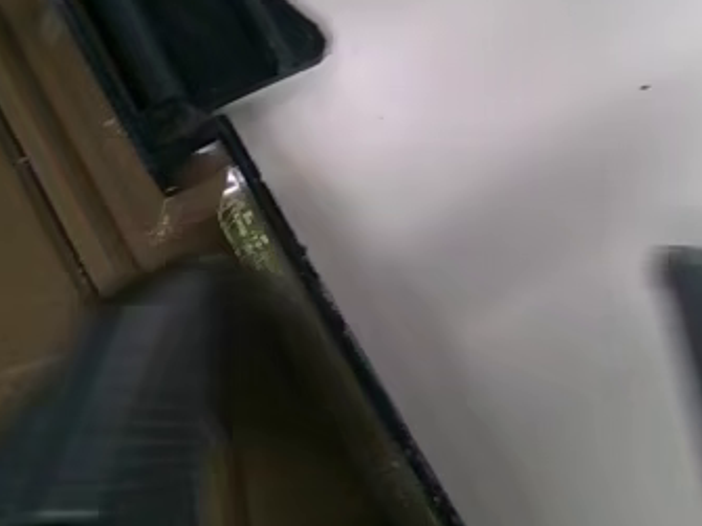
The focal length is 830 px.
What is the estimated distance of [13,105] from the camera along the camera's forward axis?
0.106 meters

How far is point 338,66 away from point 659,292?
0.054 meters

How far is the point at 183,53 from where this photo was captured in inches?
4.35

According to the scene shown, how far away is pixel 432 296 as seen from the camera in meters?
0.111

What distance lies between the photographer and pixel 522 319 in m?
0.111

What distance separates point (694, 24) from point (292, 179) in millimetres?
65

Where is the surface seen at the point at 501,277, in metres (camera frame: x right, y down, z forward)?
(0.020, 0.002, 0.113)

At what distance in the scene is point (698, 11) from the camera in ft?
0.405

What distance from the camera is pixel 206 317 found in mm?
92

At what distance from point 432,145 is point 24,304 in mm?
59

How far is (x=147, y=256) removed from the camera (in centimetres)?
10.5

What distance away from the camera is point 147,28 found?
106 mm

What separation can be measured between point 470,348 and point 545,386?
0.035ft

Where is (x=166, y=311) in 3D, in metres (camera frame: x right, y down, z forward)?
(-0.019, 0.005, 0.086)

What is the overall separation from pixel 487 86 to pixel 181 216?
4.8 centimetres

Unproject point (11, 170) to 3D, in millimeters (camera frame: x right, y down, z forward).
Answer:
(-44, -12, 105)

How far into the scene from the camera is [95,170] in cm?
10.6

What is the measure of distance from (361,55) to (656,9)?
0.045 m
